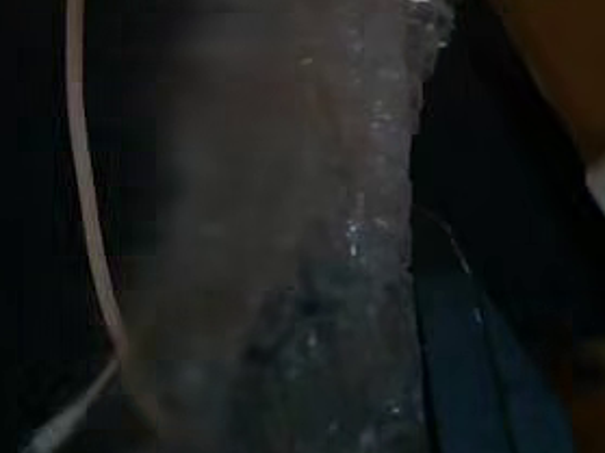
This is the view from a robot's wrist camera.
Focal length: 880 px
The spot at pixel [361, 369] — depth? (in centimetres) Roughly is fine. 8 cm.
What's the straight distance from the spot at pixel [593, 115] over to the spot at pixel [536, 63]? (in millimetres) 88 mm.
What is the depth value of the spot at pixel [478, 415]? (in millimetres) 78 mm.
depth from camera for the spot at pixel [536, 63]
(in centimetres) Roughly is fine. 96 cm.
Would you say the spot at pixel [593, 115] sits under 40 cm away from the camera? No.
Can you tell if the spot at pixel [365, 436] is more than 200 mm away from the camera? No.
